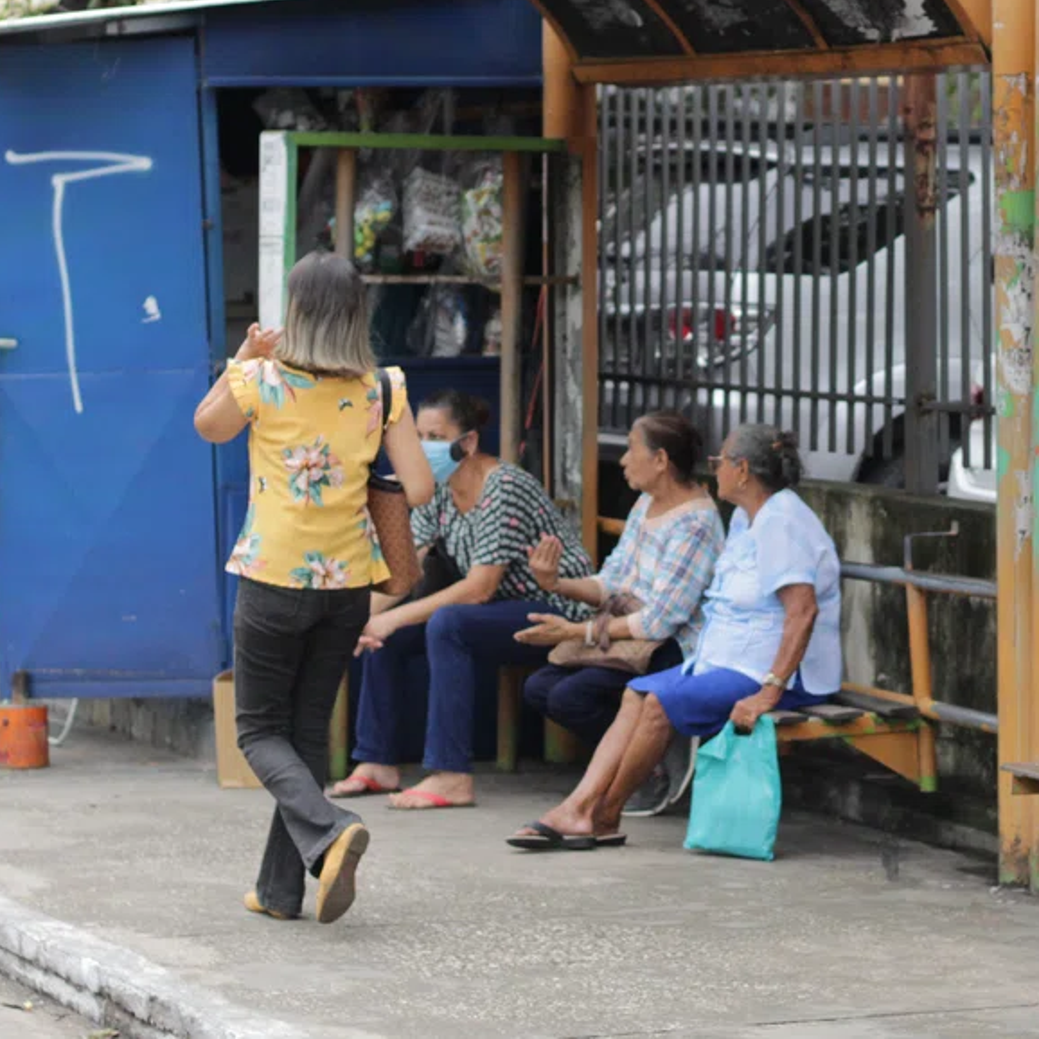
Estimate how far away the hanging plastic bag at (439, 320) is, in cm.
1040.6
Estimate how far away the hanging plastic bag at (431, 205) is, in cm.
999.2
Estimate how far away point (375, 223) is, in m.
9.88
